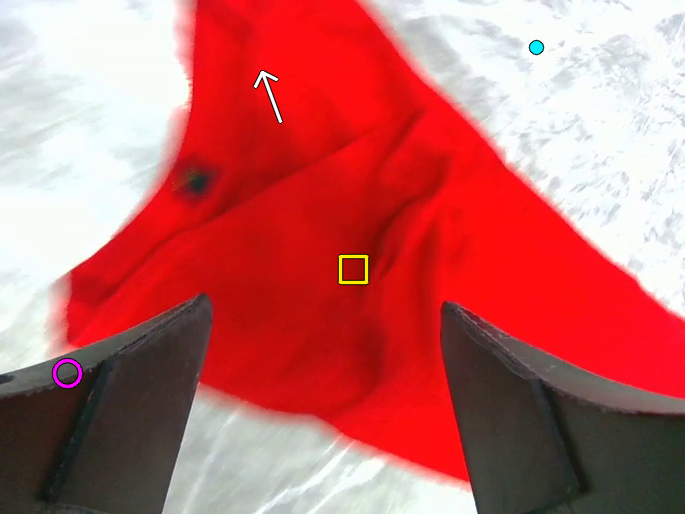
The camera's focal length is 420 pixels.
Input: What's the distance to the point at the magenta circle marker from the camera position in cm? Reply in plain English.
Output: It's 8.0 centimeters away.
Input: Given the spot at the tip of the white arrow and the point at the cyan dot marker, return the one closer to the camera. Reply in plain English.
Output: The spot at the tip of the white arrow, by the look of it.
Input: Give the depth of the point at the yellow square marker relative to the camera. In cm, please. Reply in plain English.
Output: Close to 25.0 centimeters.
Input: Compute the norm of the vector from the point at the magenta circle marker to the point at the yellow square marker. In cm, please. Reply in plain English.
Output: ~18.1 centimeters
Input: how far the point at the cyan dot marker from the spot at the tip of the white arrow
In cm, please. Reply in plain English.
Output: Roughly 16.9 centimeters.
